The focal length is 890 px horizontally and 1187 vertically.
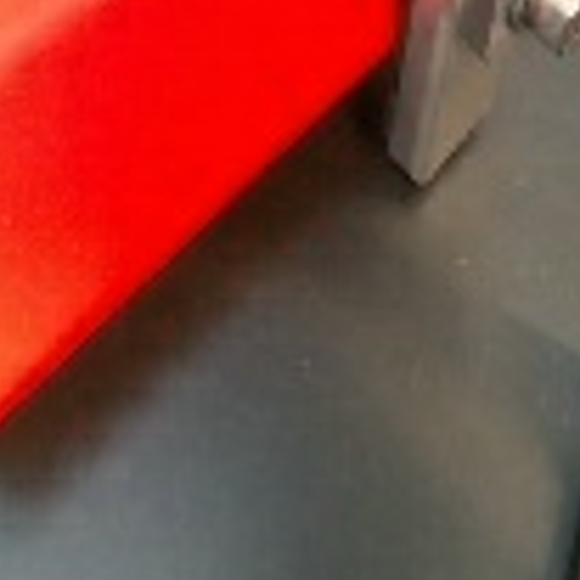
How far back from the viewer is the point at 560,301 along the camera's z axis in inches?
5.21

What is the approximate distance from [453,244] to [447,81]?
0.75 inches

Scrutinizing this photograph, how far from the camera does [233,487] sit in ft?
0.384

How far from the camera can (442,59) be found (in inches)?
4.92

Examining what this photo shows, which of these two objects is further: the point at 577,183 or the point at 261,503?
the point at 577,183

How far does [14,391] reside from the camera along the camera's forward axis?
0.107 m

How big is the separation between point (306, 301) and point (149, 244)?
0.026 m

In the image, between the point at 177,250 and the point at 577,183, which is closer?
the point at 177,250

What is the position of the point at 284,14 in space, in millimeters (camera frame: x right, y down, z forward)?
(-1, -28, 117)

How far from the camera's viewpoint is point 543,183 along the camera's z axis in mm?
141

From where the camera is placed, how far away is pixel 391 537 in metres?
0.116

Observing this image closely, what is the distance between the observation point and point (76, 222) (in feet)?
0.345

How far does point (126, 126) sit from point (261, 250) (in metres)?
0.033

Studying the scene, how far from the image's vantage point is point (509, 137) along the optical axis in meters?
0.145

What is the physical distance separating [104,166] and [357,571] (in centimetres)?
4.9

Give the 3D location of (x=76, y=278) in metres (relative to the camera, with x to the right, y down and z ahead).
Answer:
(-0.026, -0.001, 0.108)

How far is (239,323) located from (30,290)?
0.033 m

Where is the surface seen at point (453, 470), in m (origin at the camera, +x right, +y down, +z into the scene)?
(0.021, 0.018, 0.120)

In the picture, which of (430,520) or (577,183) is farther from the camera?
(577,183)

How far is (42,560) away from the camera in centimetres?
11.1

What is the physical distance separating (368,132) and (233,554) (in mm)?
57
